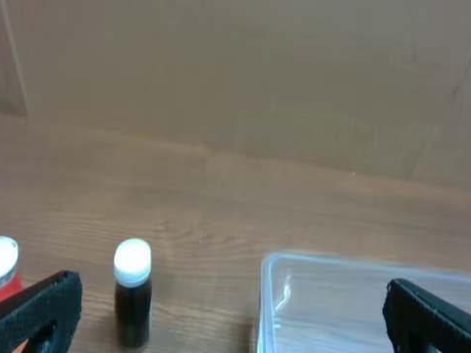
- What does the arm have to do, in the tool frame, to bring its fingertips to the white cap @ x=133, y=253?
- 3.2 inches left, 4.0 inches down, 5.5 inches forward.
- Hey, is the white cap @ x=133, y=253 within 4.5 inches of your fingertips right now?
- No.
